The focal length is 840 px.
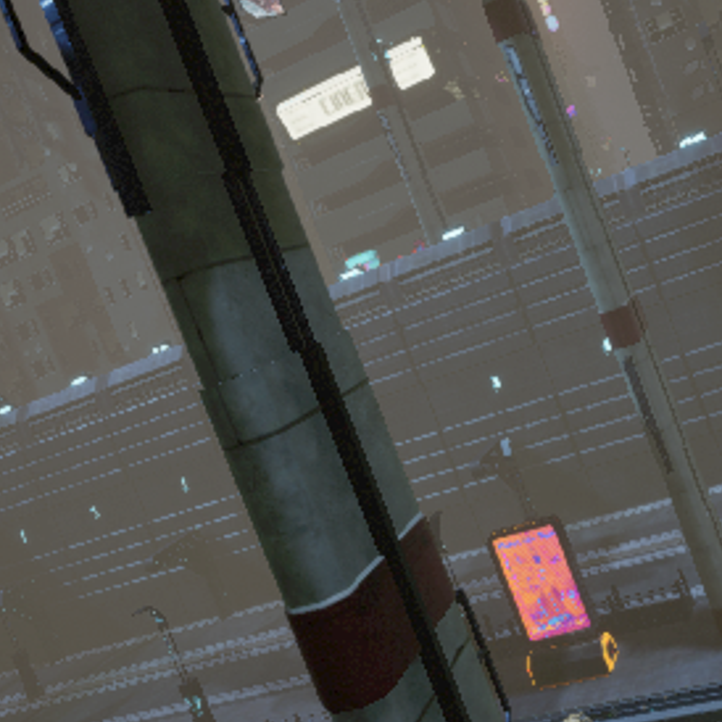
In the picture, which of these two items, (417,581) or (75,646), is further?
(75,646)

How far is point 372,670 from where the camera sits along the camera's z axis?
29.4 ft

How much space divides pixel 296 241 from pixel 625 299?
48.6 ft

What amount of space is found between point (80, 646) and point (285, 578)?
48.9 meters

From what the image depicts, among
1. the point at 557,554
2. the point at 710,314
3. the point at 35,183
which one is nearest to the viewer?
the point at 710,314

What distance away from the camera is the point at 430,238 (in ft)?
133

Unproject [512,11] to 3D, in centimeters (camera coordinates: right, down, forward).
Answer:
(408, -942, 2161)

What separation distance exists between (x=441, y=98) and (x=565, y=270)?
1860 cm

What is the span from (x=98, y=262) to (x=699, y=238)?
4582cm

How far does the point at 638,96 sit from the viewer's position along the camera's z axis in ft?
143

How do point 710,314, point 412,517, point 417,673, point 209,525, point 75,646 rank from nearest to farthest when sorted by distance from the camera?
point 417,673 < point 412,517 < point 710,314 < point 209,525 < point 75,646

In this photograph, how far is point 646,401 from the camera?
22.3 m

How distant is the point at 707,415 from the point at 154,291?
41744 mm

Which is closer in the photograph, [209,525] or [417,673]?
[417,673]

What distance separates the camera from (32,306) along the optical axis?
226ft

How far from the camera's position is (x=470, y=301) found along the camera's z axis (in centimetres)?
3769

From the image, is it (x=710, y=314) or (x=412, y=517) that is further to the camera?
(x=710, y=314)

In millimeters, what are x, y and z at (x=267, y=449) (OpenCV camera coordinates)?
(-829, 830, 8814)

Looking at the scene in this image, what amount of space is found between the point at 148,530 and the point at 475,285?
23.3 metres

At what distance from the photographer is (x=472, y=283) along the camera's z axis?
1470 inches

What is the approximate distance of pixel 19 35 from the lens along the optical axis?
7.97m

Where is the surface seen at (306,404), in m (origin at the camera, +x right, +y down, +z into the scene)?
(-0.48, 0.42, 9.28)

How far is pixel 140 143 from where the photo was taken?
860 centimetres
